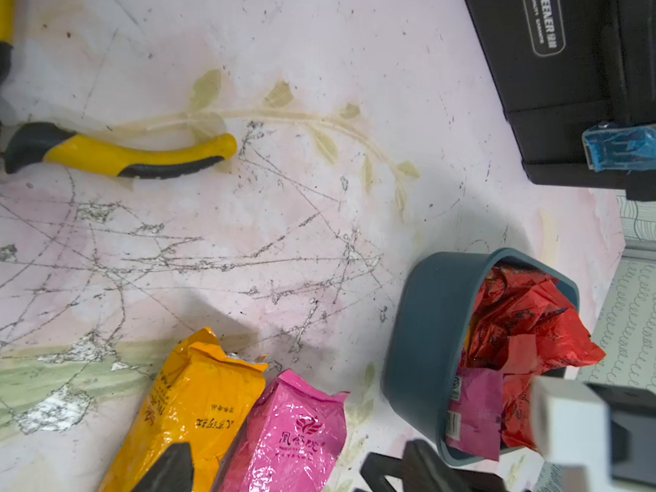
1. how far to the pink packet at 474,414 from the fingertips
[inches]
7.4
